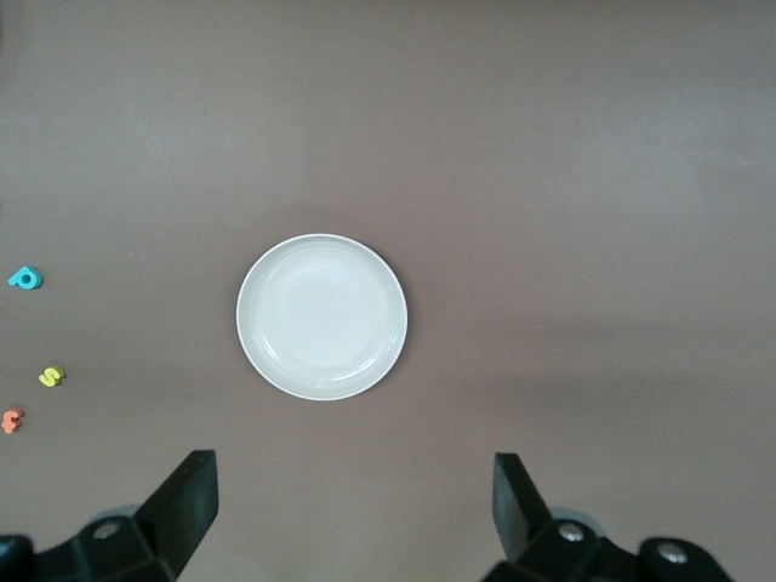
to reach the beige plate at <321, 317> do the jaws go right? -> no
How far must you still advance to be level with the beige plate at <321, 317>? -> 39.9 centimeters
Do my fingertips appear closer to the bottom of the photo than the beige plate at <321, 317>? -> yes
